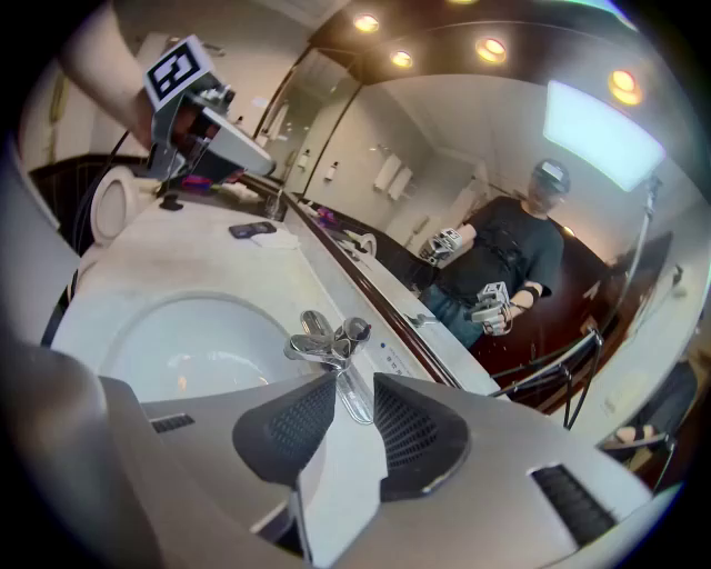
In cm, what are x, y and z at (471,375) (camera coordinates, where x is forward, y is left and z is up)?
(54.6, -45.7, -35.3)

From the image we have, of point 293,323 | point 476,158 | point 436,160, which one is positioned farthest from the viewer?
point 436,160

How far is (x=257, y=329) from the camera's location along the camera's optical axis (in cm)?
29.1

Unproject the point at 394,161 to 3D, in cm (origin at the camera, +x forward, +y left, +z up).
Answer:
(140.4, -37.5, 122.2)

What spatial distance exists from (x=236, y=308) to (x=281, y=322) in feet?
0.326

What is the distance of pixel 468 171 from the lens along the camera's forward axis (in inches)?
54.35

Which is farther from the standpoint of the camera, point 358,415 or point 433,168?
point 433,168

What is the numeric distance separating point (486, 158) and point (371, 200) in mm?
1311

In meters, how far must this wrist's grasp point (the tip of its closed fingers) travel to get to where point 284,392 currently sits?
0.044

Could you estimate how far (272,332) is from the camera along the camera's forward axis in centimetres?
30.5

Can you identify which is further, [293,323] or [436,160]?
[436,160]

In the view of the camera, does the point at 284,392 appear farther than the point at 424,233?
No

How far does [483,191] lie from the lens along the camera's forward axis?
56.99 inches

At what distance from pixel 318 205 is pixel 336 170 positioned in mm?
345

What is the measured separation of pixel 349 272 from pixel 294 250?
1.021 feet

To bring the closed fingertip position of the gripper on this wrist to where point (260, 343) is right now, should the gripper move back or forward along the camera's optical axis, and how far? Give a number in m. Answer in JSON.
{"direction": "forward", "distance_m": 0.167}

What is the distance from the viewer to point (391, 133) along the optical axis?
4.101 ft

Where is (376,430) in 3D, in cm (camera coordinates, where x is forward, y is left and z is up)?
(23.7, -3.4, -24.9)

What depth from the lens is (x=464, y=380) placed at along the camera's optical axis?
495 mm

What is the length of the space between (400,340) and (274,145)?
1.534 metres

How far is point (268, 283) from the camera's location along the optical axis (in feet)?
1.327

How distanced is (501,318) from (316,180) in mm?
1522

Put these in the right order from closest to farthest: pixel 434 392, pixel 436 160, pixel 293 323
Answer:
pixel 434 392
pixel 293 323
pixel 436 160

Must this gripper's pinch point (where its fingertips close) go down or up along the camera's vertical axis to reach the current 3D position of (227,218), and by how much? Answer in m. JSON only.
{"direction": "up", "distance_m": 0.328}

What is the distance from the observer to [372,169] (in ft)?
4.655

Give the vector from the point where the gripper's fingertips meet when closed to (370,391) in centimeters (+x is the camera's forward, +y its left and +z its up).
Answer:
(19.1, -3.4, -15.4)

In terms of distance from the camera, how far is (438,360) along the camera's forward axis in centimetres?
26.9
